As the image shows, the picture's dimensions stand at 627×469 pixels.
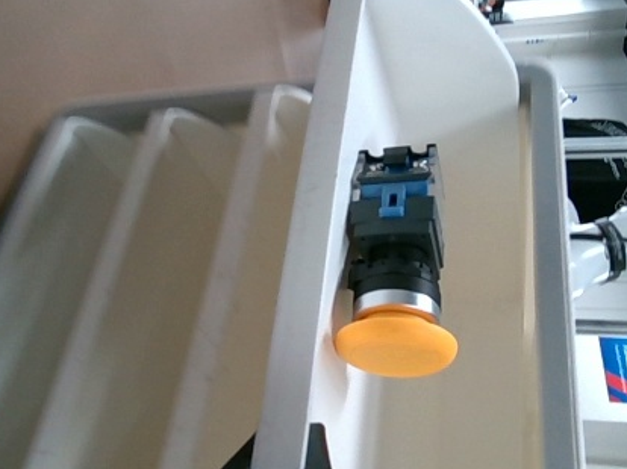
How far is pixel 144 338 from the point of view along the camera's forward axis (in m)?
0.272

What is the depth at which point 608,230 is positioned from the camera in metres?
0.890

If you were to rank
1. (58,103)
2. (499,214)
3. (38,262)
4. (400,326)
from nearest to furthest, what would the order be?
1. (400,326)
2. (499,214)
3. (38,262)
4. (58,103)

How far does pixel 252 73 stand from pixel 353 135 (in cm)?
46.2

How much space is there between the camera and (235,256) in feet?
0.818

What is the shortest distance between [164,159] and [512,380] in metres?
0.204

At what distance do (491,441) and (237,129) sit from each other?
0.199m

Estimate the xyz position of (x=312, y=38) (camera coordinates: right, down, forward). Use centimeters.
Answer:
(-0.1, -28.4, 85.0)

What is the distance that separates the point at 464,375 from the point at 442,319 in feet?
0.098

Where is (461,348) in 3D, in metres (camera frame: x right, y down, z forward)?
(0.064, 0.049, 0.252)

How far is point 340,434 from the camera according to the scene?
8.49 inches

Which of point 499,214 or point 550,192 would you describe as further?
point 499,214

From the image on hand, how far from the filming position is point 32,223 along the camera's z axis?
316mm

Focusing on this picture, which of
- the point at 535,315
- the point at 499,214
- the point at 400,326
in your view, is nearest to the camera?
the point at 400,326

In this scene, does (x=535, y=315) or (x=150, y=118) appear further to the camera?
(x=150, y=118)

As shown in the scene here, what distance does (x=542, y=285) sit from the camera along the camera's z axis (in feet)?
0.728

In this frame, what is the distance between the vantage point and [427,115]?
0.943 ft

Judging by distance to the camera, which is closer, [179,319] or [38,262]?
[179,319]

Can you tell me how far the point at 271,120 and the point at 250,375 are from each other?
0.403 feet

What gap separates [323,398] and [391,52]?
0.505 ft

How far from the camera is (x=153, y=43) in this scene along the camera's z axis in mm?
461

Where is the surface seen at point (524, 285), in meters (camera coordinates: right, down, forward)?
(0.088, 0.021, 0.241)

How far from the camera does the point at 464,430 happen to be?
233 mm
